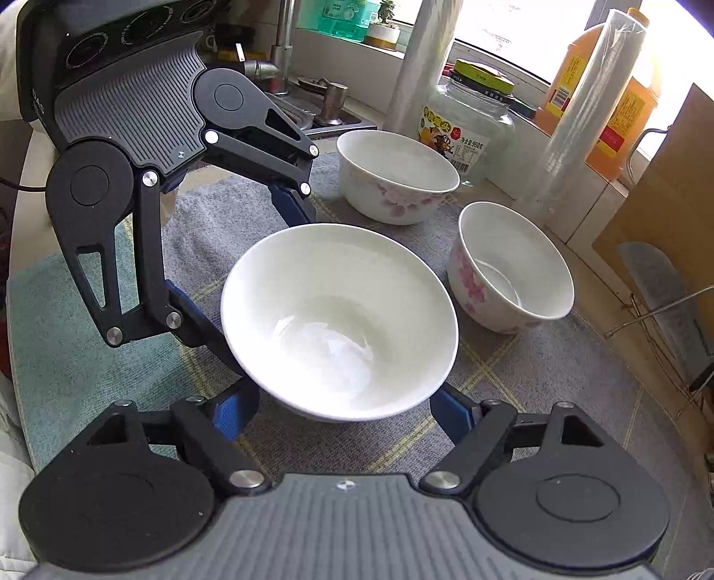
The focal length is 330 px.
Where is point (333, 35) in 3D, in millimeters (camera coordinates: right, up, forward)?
(-26, 536, 497)

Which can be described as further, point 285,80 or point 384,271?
point 285,80

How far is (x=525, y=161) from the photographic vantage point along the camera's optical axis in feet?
1.205

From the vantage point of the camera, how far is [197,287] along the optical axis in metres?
0.201

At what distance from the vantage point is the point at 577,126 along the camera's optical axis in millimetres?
246

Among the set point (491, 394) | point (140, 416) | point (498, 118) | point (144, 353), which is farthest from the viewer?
point (498, 118)

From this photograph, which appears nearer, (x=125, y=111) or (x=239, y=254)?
(x=125, y=111)

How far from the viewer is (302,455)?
160 millimetres

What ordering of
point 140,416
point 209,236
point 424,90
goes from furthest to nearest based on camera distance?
1. point 424,90
2. point 209,236
3. point 140,416

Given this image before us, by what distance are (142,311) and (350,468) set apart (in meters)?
0.128

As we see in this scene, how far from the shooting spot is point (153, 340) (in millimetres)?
172

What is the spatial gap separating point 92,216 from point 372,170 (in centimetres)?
26.0

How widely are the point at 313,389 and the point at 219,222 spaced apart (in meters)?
0.165

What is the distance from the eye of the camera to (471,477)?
56 mm

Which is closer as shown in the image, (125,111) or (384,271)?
(125,111)

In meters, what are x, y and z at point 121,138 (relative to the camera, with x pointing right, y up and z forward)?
(-0.099, 0.074, 0.107)

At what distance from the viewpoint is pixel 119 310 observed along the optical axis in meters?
0.112

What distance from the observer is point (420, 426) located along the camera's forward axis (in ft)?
0.604

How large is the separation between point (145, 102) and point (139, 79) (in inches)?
0.58

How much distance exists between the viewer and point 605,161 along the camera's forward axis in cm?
28.8

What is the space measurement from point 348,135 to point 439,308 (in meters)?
0.205

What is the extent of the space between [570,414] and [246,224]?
9.66 inches

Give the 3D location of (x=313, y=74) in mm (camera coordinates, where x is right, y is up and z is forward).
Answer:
(-68, 479, 565)
